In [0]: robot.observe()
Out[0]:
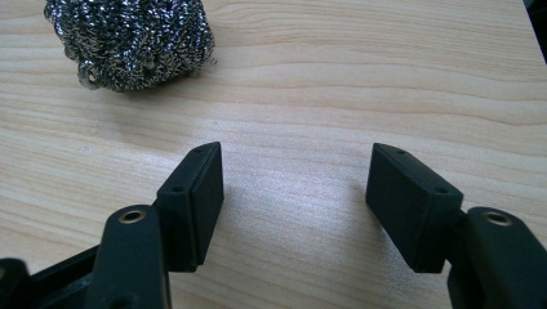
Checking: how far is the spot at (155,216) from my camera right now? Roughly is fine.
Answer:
about 62mm
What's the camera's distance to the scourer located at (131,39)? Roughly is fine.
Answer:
about 99mm
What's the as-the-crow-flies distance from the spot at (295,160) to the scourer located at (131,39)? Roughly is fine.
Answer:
about 77mm
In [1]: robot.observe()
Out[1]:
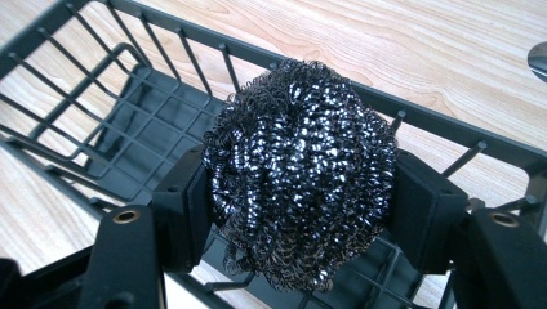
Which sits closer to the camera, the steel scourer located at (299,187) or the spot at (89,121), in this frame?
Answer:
the steel scourer located at (299,187)
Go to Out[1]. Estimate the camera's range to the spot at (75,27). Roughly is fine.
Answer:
about 303mm
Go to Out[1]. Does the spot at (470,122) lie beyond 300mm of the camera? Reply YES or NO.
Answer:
NO
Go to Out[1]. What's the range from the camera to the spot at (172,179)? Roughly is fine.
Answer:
about 76mm
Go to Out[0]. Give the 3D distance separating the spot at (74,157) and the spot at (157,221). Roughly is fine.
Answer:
about 82mm
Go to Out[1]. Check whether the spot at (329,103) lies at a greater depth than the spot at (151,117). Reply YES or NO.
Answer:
NO
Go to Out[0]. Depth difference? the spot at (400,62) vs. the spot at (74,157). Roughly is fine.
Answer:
about 30mm
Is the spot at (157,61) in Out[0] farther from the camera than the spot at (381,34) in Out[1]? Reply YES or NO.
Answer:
NO
